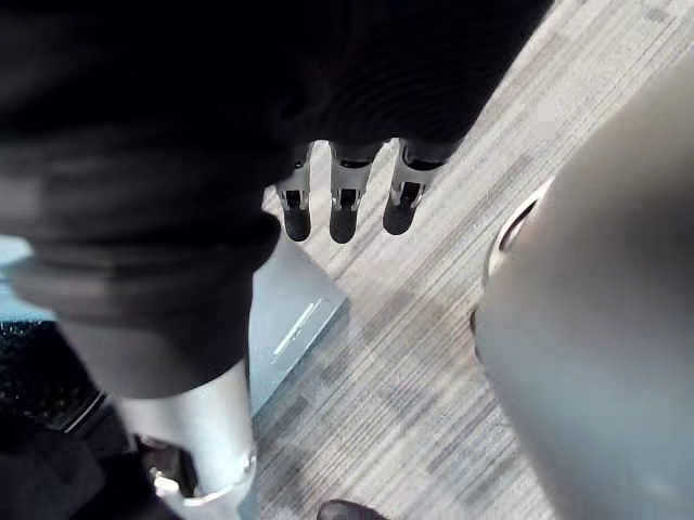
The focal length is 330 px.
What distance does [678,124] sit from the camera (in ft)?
0.439

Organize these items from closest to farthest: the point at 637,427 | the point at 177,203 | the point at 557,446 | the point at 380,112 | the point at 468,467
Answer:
the point at 177,203 → the point at 380,112 → the point at 637,427 → the point at 557,446 → the point at 468,467

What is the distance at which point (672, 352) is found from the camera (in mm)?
107

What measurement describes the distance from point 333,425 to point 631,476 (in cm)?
50.3

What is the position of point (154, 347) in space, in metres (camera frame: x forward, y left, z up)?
(0.055, 0.030, -0.013)

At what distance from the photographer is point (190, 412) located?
6.3 cm

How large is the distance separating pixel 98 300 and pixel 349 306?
1.839ft

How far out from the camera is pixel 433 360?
0.546 metres

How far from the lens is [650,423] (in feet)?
0.364

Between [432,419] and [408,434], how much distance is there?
46 mm

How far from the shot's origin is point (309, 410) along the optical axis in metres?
0.584

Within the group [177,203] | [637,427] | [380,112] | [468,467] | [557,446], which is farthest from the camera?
[468,467]

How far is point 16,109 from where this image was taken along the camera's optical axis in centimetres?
4.0

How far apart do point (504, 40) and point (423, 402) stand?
0.553 metres

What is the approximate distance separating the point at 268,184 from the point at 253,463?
7.5cm

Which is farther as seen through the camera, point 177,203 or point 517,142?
point 517,142

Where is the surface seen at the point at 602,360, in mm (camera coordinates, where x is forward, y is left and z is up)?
(126, -102, -34)

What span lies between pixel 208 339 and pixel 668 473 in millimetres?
151

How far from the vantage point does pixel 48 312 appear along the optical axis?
0.161ft

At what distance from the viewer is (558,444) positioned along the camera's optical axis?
14.7 centimetres

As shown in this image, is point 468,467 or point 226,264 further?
point 468,467

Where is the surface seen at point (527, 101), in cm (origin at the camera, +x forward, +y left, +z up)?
(58.7, -34.0, 30.5)

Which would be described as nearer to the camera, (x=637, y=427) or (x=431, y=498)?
(x=637, y=427)
